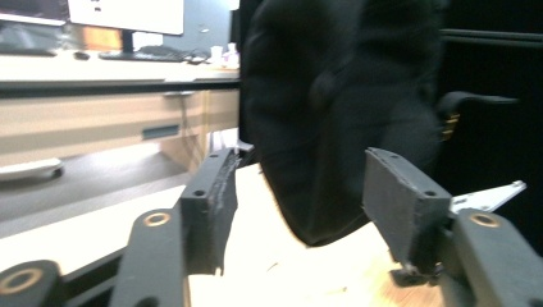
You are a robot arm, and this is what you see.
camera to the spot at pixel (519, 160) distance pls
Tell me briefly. The spot at pixel (519, 160) appears at a camera distance of 89.0 centimeters.
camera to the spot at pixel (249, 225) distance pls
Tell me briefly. The spot at pixel (249, 225) appears at a camera distance of 52.3 centimeters.
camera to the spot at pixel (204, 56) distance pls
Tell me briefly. The spot at pixel (204, 56) appears at a camera distance of 192.9 centimeters.
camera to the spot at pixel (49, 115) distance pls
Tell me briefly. The spot at pixel (49, 115) appears at a camera distance of 117.9 centimeters.
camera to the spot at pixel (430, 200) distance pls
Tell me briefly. The spot at pixel (430, 200) appears at a camera distance of 7.0 centimeters.
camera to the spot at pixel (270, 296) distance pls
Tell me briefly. The spot at pixel (270, 296) appears at a camera distance of 38.3 centimeters.
